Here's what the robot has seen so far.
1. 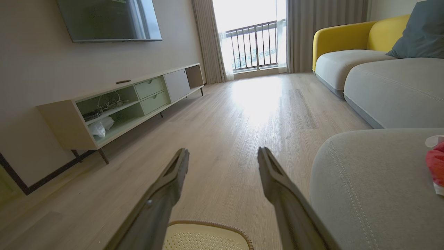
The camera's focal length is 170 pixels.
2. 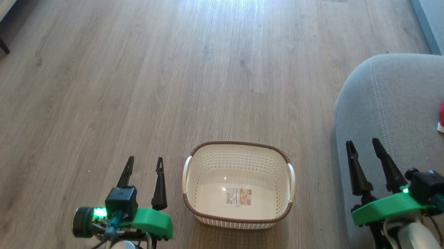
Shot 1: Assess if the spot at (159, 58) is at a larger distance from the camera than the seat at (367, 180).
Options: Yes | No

Yes

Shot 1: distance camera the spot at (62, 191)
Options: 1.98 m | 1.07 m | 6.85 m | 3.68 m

1.07 m

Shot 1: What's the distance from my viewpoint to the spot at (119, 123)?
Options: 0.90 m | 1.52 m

1.52 m

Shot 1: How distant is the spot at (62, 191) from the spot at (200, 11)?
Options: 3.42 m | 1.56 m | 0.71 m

3.42 m

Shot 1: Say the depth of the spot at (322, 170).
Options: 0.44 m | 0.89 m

0.44 m

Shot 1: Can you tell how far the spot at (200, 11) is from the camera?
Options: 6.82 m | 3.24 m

3.24 m

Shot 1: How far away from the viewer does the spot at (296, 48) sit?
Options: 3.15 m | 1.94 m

3.15 m

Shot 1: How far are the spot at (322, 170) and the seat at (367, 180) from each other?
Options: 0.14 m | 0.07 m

0.14 m

